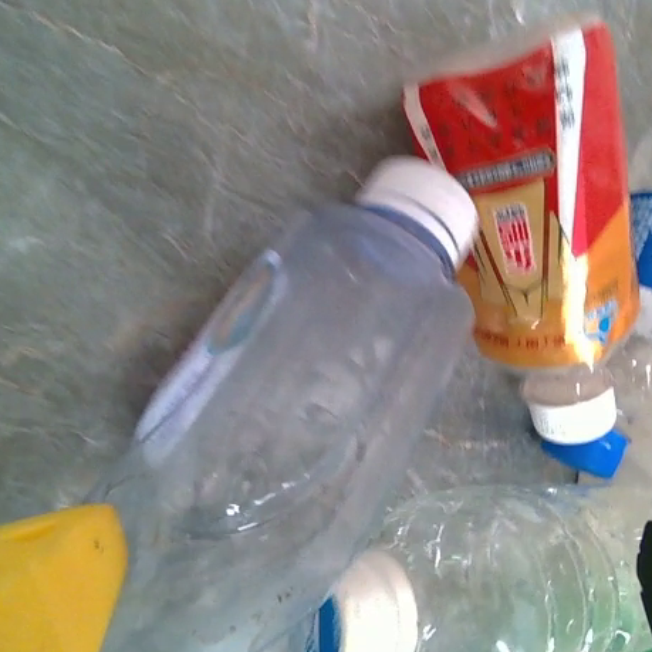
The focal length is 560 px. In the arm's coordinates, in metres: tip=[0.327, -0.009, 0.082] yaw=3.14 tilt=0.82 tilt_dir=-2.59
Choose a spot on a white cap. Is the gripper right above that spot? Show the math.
White cap: pixel (408, 185)
Spot straight below the gripper: (271, 499)
Offset right in the image ≈ 0.041 m
Offset up in the image ≈ 0.072 m
Image right, in the arm's axes = (cos(yaw), sin(yaw)) = (cos(3.14), sin(3.14)) = (-1.000, 0.002)
Image up, in the arm's axes = (-sin(yaw), cos(yaw)) = (-0.002, -1.000)
Move = offset right · image right + offset up · image up = 0.041 · (-1.000, 0.002) + 0.072 · (-0.002, -1.000) = (-0.041, -0.072) m
Target = tip + move = (0.327, -0.009) + (-0.041, -0.072) = (0.286, -0.081) m
Distance to move = √((-0.041)² + (-0.072)²) = 0.083 m
Lined up (within 0.02 m)? 0.083 ≥ 0.02, so no
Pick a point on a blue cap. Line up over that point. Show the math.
Blue cap: pixel (597, 458)
Spot straight below the gripper: (271, 499)
Offset right in the image ≈ 0.141 m
Offset up in the image ≈ -0.018 m, ignoring height (the point only appears above the landing spot because of the viewpoint)
Image right, in the arm's axes = (cos(yaw), sin(yaw)) = (cos(3.14), sin(3.14)) = (-1.000, 0.002)
Image up, in the arm's axes = (-sin(yaw), cos(yaw)) = (-0.002, -1.000)
Move = offset right · image right + offset up · image up = 0.141 · (-1.000, 0.002) + (-0.018) · (-0.002, -1.000) = (-0.141, 0.018) m
Target = tip + move = (0.327, -0.009) + (-0.141, 0.018) = (0.186, 0.009) m
Distance to move = √((-0.141)² + 0.018²) = 0.142 m
Lined up already (within 0.02 m)? 0.142 ≥ 0.02, so no
